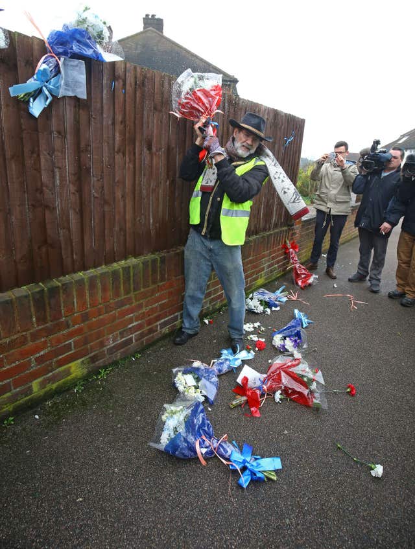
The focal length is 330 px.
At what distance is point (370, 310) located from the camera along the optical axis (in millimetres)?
4410

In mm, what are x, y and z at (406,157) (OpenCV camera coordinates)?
(2597, -1520, 4270)

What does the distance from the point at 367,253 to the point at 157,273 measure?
3944 mm

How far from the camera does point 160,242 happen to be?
2994 millimetres

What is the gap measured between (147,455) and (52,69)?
2.38 meters

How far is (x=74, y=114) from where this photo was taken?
6.86 feet

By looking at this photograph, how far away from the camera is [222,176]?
8.23 feet

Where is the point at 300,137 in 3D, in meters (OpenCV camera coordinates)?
(1.41, -2.08, 4.95)

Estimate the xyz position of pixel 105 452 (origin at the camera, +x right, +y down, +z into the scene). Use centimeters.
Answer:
(-64, 111, 204)

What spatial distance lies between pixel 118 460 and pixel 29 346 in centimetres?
92

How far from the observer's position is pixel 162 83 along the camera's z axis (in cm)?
259

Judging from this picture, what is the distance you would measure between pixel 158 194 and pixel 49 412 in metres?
1.87

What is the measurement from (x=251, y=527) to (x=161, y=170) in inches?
99.7

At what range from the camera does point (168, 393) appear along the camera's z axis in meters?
2.54

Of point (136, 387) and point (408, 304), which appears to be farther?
point (408, 304)

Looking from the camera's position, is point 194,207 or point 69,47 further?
point 194,207

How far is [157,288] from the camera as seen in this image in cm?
300

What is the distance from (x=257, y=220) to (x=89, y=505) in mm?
3503

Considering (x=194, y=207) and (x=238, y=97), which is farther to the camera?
(x=238, y=97)

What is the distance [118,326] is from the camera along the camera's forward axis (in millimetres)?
2740

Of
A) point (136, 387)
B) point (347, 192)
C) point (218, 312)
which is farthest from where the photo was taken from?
point (347, 192)

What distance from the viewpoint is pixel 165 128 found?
2.72 m

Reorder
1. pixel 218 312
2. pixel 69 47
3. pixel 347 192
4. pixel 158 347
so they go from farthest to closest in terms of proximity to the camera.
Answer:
pixel 347 192 → pixel 218 312 → pixel 158 347 → pixel 69 47
